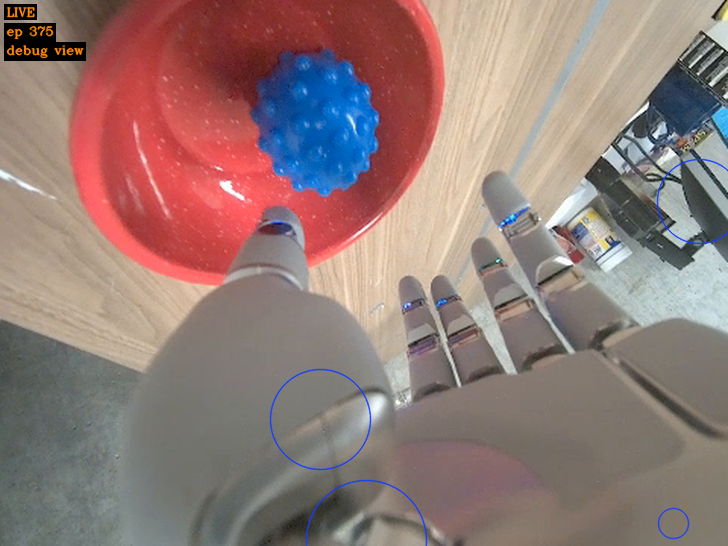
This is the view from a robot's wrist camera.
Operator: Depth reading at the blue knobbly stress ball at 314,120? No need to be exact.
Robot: about 14 cm
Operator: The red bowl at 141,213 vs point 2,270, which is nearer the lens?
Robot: the red bowl at 141,213
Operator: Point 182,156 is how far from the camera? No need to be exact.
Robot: about 19 cm
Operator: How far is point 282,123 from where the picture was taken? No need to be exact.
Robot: about 14 cm
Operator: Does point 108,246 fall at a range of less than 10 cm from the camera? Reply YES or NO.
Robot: NO
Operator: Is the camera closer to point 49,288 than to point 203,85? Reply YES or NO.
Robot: NO
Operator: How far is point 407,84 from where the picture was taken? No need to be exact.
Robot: about 18 cm
